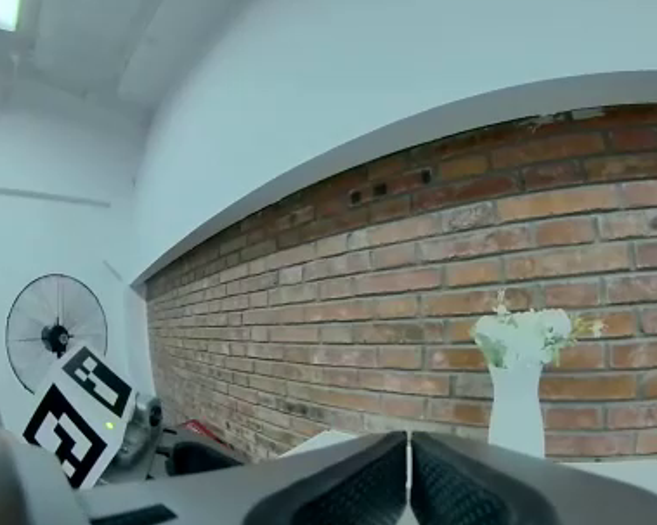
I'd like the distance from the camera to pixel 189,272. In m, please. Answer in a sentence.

The z-distance from the camera to pixel 189,272 is 1.390 m.

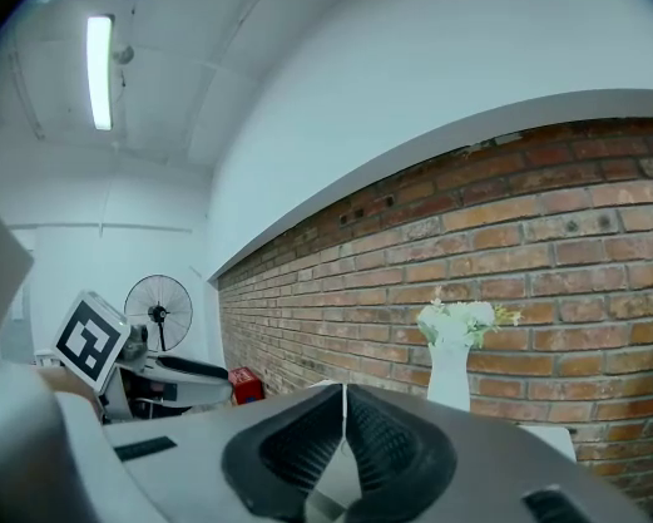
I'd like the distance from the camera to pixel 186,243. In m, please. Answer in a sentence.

The z-distance from the camera to pixel 186,243 is 2.248 m.

